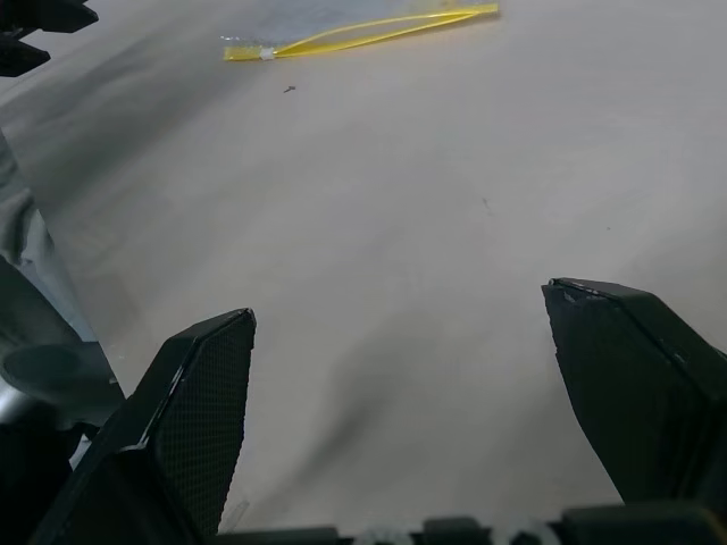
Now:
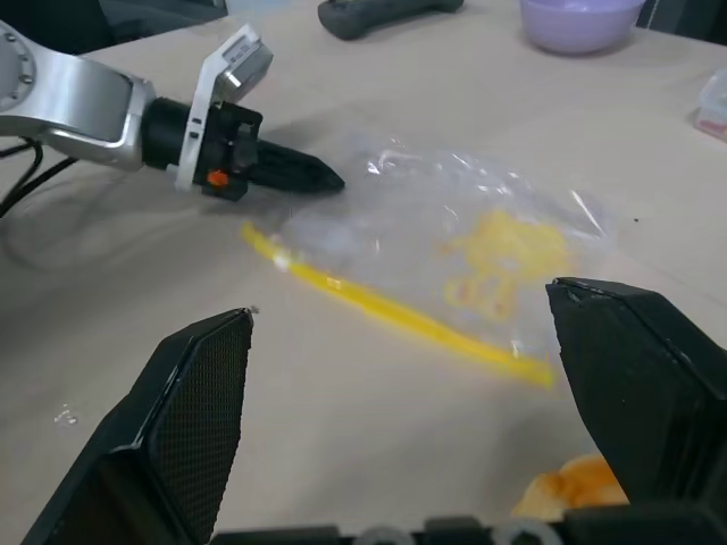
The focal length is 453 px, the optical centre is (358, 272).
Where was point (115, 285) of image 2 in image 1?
[177, 97]
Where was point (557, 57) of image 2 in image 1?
out of view
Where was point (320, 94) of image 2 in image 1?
out of view
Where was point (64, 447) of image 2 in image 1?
[163, 183]
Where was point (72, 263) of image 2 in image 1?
[140, 95]
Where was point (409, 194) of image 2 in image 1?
out of view
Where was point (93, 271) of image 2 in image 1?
[158, 95]
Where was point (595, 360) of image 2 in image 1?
on the gripper
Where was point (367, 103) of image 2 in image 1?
out of view
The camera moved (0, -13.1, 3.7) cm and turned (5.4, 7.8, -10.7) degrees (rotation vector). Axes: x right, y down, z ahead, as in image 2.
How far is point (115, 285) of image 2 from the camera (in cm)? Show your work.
Same point in image 1: (177, 97)
Lens distortion: small
Corrected for the turn = (177, 97) rotated by (-5.4, -7.8, 10.7) degrees = (143, 99)
Disparity in y = 99 − 285 = -186 px
Pixels from centre = 99 − 272 = -173 px
Depth = (focal length × move down − pixels from centre × move ahead) ÷ disparity = (453 × (-13.1) − (-173) × 3.7) ÷ (-186) = (-5934.3 − (-640.1)) ÷ (-186) = -5294.2 ÷ (-186) = 28.5 cm
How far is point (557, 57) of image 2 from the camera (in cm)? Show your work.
Same point in image 1: out of view, so can't triangulate
Depth by eye ≈ 53.3 cm
